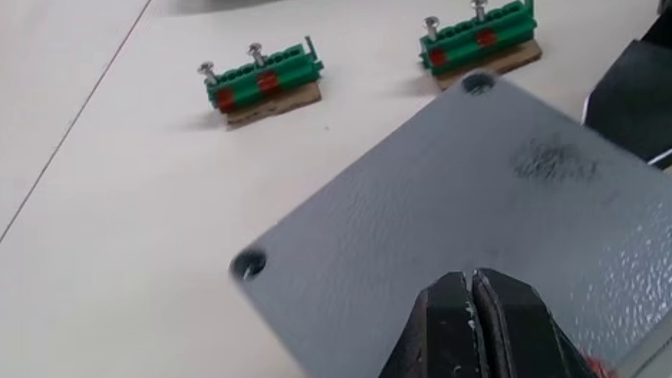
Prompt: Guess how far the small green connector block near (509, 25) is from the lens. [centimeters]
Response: 22.3 centimeters.

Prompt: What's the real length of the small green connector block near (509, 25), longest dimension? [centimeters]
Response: 4.8 centimeters.

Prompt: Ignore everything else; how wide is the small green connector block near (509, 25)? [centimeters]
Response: 1.5 centimeters.

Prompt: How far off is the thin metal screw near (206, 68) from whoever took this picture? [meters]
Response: 0.228 meters.

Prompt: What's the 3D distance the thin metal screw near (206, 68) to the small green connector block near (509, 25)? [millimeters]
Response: 123 millimeters.

